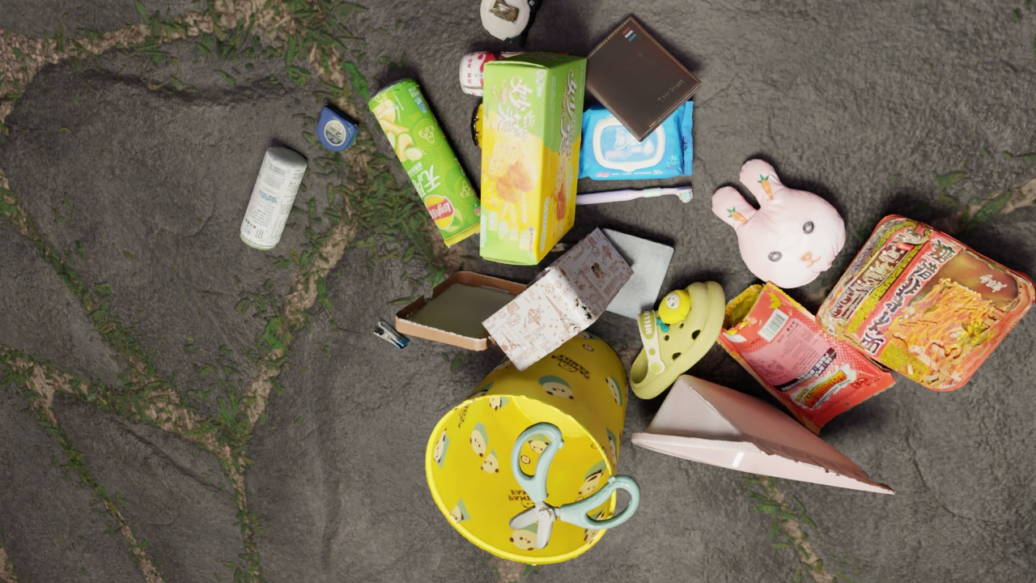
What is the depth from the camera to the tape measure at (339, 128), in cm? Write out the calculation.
Edges: (318, 118), (354, 141)
Real size across the line of sight ≈ 5.8 cm
Size in the image = √((354 - 318)² + (141 - 118)²) = 43 px
Focal length ≈ 740 px
Depth = focal length × real size / size in the image = 740 × 5.8 / 43 = 99.8 cm
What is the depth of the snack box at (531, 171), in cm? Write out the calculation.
Edges: (534, 52), (519, 265)
Real size across the line of sight ≈ 23.7 cm
Size in the image = √((534 - 519)² + (265 - 52)²) = 214 px
Depth = focal length × real size / size in the image = 740 × 23.7 / 214 = 82.0 cm
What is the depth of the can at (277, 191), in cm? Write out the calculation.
Edges: (289, 148), (256, 249)
Real size across the line of sight ≈ 15.3 cm
Size in the image = √((289 - 256)² + (249 - 148)²) = 106 px
Depth = focal length × real size / size in the image = 740 × 15.3 / 106 = 106.8 cm
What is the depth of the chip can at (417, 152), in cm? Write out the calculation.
Edges: (387, 86), (468, 238)
Real size across the line of sight ≈ 22.7 cm
Size in the image = √((468 - 387)² + (238 - 86)²) = 172 px
Depth = focal length × real size / size in the image = 740 × 22.7 / 172 = 97.7 cm
